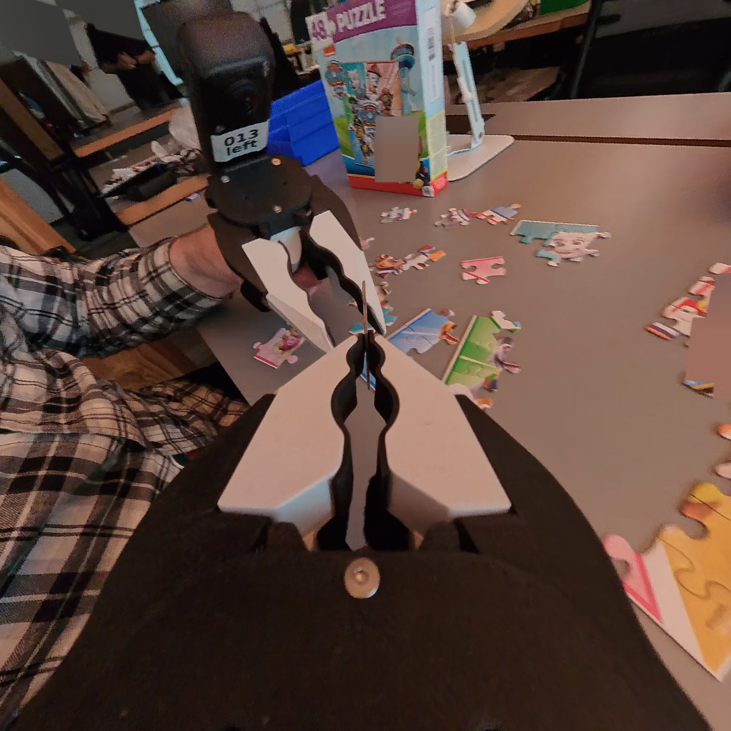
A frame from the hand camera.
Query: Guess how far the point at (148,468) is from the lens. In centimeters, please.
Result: 24.2 cm
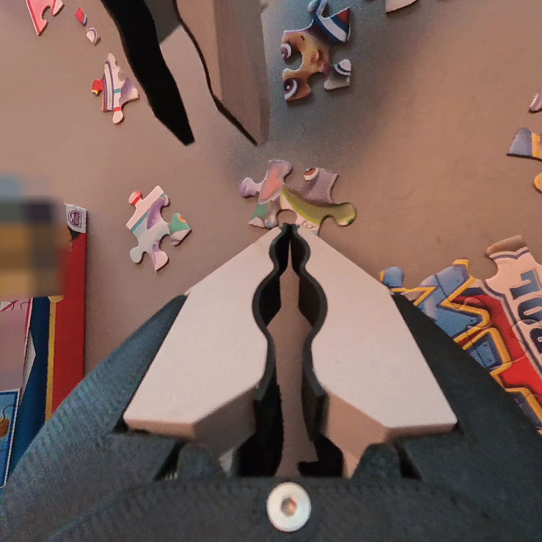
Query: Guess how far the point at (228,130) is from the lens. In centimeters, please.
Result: 18.9 cm
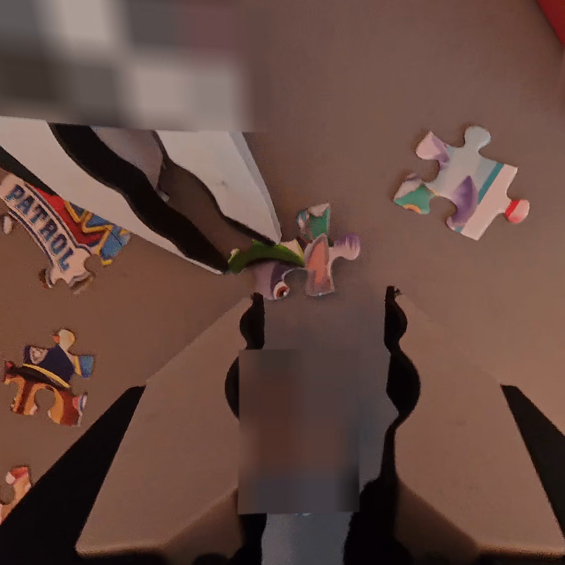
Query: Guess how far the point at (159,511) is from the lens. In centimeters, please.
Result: 6.4 cm
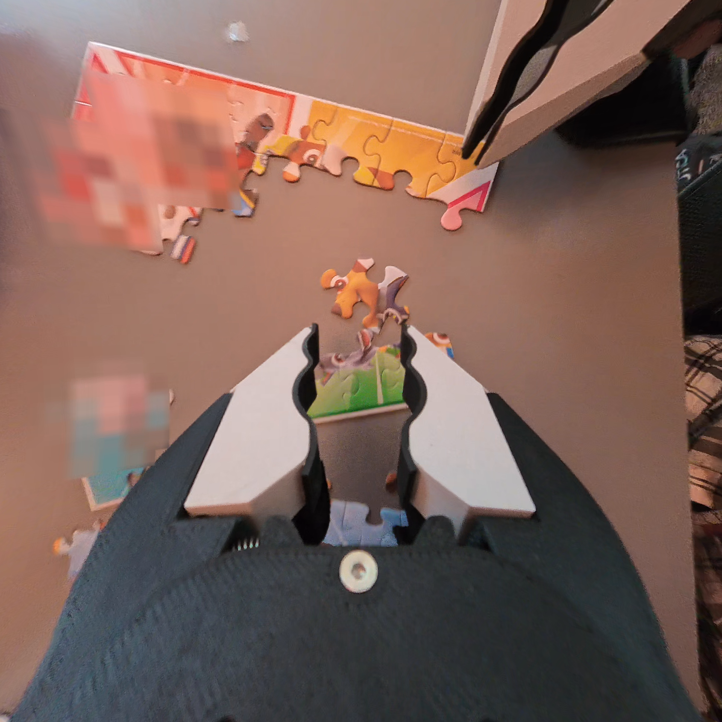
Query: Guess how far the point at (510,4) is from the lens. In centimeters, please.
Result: 11.4 cm
